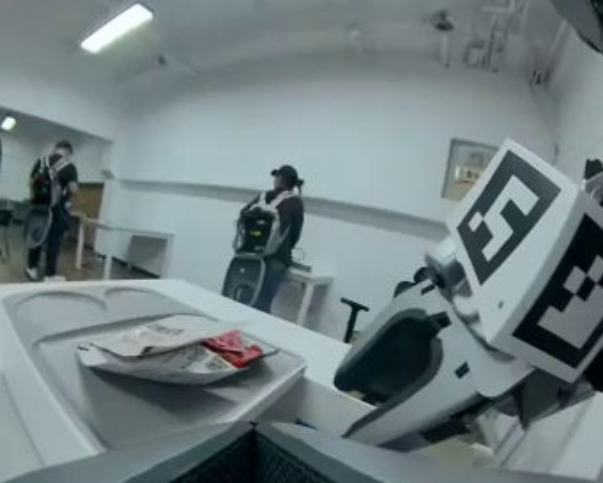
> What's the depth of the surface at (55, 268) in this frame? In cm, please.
224.5
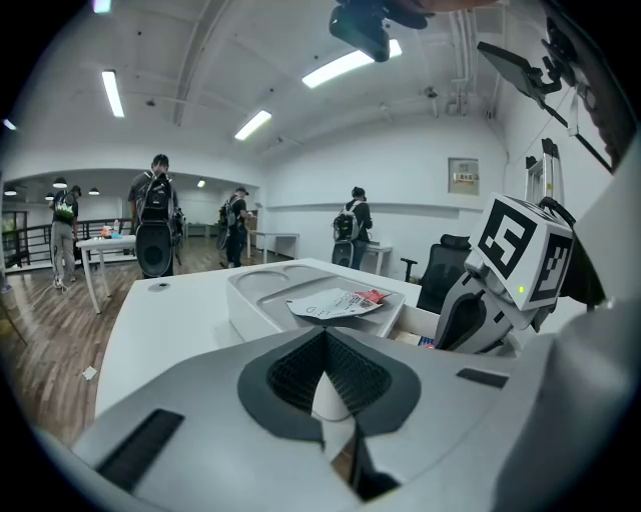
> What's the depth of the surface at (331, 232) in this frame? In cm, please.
310.1
